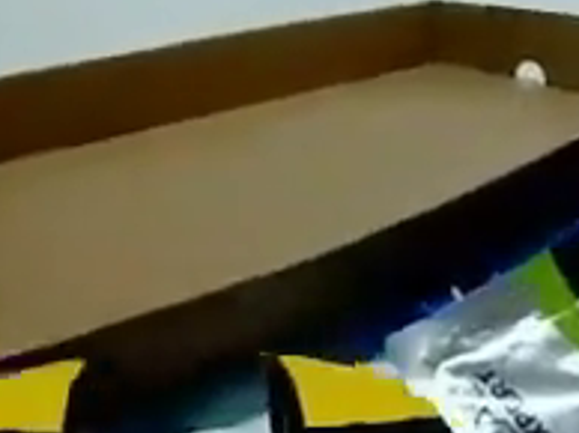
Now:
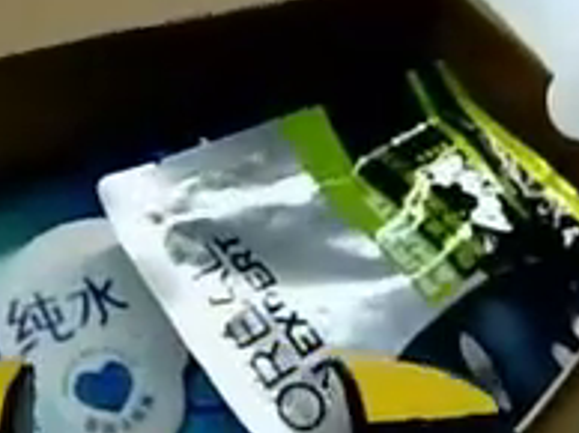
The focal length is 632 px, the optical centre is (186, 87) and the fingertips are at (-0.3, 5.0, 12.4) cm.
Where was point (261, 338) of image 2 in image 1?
out of view
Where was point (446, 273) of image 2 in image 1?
out of view
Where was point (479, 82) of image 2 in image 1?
out of view
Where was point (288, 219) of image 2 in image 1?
[528, 350]
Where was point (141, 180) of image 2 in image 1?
[417, 335]
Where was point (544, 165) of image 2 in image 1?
out of view
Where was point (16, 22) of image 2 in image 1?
[298, 212]
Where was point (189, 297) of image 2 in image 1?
[463, 422]
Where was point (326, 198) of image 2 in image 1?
[556, 328]
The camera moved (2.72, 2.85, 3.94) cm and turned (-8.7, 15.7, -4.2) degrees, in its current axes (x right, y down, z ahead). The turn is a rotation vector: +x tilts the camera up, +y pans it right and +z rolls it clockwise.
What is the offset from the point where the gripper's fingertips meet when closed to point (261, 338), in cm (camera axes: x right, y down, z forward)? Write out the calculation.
Match in image 1: out of view, so can't triangulate
Depth: about 14.1 cm
Right of the camera: about 1.8 cm
Down from the camera: about 6.0 cm
From the fingertips = (right, down, depth) - fingertips = (1.8, 6.0, 14.1) - (-0.3, 5.0, 12.4) = (2.1, 1.0, 1.7) cm
If I closed now, would that point be between the fingertips? no
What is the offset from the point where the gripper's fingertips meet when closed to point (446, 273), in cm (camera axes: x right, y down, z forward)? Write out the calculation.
Match in image 1: out of view, so can't triangulate
Depth: about 16.7 cm
Right of the camera: about 7.5 cm
Down from the camera: about 5.4 cm
From the fingertips = (right, down, depth) - fingertips = (7.5, 5.4, 16.7) - (-0.3, 5.0, 12.4) = (7.8, 0.4, 4.3) cm
If I closed now, would that point be between the fingertips? no
